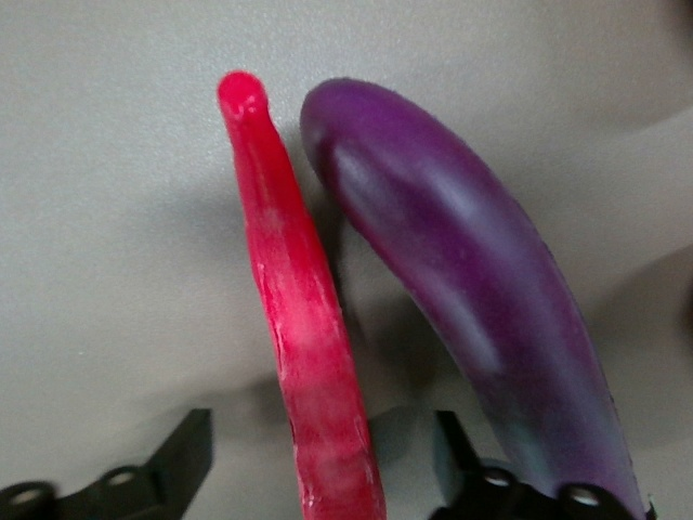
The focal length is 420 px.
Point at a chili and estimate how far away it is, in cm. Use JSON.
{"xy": [299, 324], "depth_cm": 12.0}
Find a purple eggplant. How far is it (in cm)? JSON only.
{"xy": [465, 271], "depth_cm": 9.8}
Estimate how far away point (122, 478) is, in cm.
10.6
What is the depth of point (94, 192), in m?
0.136
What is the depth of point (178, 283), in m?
0.144
